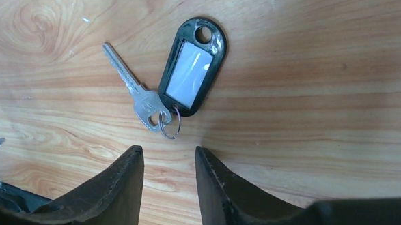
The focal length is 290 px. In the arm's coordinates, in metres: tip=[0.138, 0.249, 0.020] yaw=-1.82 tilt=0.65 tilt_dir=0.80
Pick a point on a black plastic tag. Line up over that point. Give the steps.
Black plastic tag: at (192, 69)
Going straight down, the gripper lands at: (174, 139)
Error right in the image ≈ 0.011 m
Error up in the image ≈ 0.044 m
Image right, in the arm's axes = (cos(yaw), sin(yaw)) = (cos(-1.82), sin(-1.82)) = (-0.247, -0.969)
Image up, in the arm's axes = (-sin(yaw), cos(yaw)) = (0.969, -0.247)
Move = error right · image right + error up · image up = 0.011 · (-0.247, -0.969) + 0.044 · (0.969, -0.247) = (0.040, -0.022) m
New position = tip + move = (0.138, 0.249) + (0.040, -0.022) = (0.178, 0.227) m
Distance to move = √(0.040² + (-0.022)²) = 0.046 m
Lined up before the move (within 0.02 m)? 0.046 ≥ 0.02, so no
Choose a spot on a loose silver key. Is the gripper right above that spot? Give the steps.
Loose silver key: at (129, 85)
Going straight down, the gripper lands at: (174, 139)
Error right in the image ≈ -0.027 m
Error up in the image ≈ 0.027 m
Image right, in the arm's axes = (cos(yaw), sin(yaw)) = (cos(-1.82), sin(-1.82)) = (-0.247, -0.969)
Image up, in the arm's axes = (-sin(yaw), cos(yaw)) = (0.969, -0.247)
Move = error right · image right + error up · image up = -0.027 · (-0.247, -0.969) + 0.027 · (0.969, -0.247) = (0.033, 0.019) m
New position = tip + move = (0.138, 0.249) + (0.033, 0.019) = (0.171, 0.268) m
Distance to move = √(0.033² + 0.019²) = 0.038 m
Lined up (within 0.02 m)? 0.038 ≥ 0.02, so no
